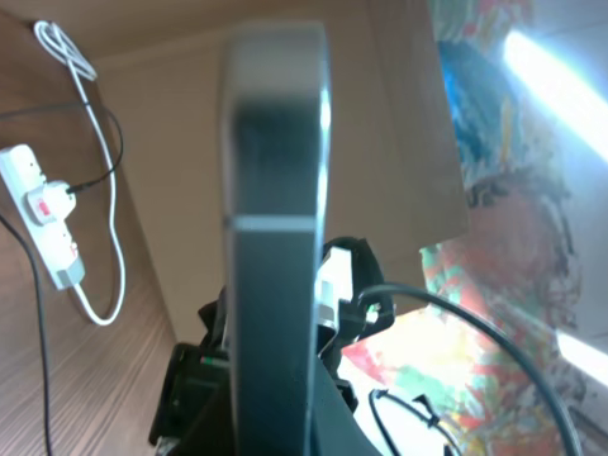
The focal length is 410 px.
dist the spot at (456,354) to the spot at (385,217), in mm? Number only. 2016
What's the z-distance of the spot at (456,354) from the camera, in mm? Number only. 2670
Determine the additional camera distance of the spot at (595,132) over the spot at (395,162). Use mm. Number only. 1229
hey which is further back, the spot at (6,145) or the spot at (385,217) spot at (385,217)
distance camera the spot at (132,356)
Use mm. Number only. 744
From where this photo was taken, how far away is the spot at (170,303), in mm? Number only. 1016
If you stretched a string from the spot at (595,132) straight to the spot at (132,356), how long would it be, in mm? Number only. 2467
